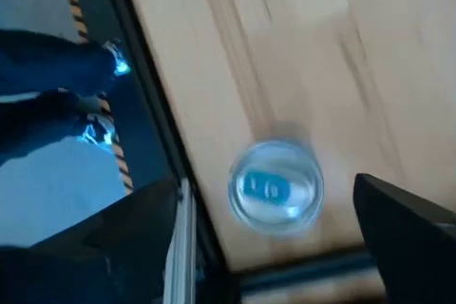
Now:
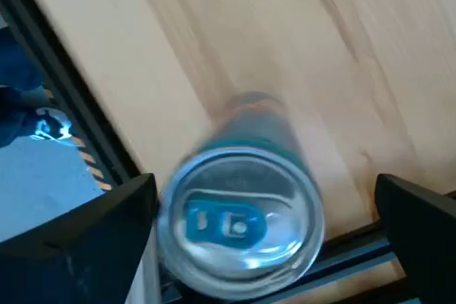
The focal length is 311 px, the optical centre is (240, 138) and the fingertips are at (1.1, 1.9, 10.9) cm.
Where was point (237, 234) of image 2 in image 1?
[272, 195]
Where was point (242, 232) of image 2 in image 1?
[275, 194]
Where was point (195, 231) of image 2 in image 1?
[248, 188]
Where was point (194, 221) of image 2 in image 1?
[248, 183]
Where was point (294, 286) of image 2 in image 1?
[298, 281]
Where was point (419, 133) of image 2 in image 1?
[414, 173]
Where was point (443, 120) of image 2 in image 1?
[433, 165]
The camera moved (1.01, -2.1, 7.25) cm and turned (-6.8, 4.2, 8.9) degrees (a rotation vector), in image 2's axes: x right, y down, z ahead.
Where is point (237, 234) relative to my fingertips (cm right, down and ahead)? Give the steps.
Match in image 1: (272, 195)
Lens distortion: small
Without the rotation = (272, 195) rotated by (6.8, -4.2, -8.9) degrees = (254, 154)
Disparity in y = 154 - 234 = -80 px
Pixels from centre = 154 - 138 = 16 px
Depth = (focal length * move down - pixels from centre * move ahead) / disparity = (311 * (-2.1) - 16 * 7.25) / (-80) = (-653.1 - 116) / (-80) = -769.1 / (-80) = 9.6 cm
Right of the camera = (x - centre x) * depth / focal length = (237 - 240) * 9.6 / 311 = -0.1 cm
Down from the camera = (y - centre y) * depth / focal length = (234 - 138) * 9.6 / 311 = 3.0 cm
Offset = (right, down, depth) - fingertips = (-0.1, 3.0, 9.6) - (1.1, 1.9, 10.9) = (-1.2, 1.1, -1.3) cm
If I closed now, would that point be between the fingertips? yes
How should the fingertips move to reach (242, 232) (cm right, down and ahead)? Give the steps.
Match in image 1: (275, 194)
Lens distortion: small
Without the rotation = (275, 194) rotated by (6.8, -4.2, -8.9) degrees = (257, 152)
Disparity in y = 152 - 232 = -80 px
Pixels from centre = 152 - 138 = 14 px
Depth = (focal length * move down - pixels from centre * move ahead) / disparity = (311 * (-2.1) - 14 * 7.25) / (-80) = (-653.1 - 101.5) / (-80) = -754.6 / (-80) = 9.4 cm
Right of the camera = (x - centre x) * depth / focal length = (242 - 240) * 9.4 / 311 = 0.1 cm
Down from the camera = (y - centre y) * depth / focal length = (232 - 138) * 9.4 / 311 = 2.8 cm
Offset = (right, down, depth) - fingertips = (0.1, 2.8, 9.4) - (1.1, 1.9, 10.9) = (-1.0, 0.9, -1.5) cm
If I closed now, would that point be between the fingertips? yes
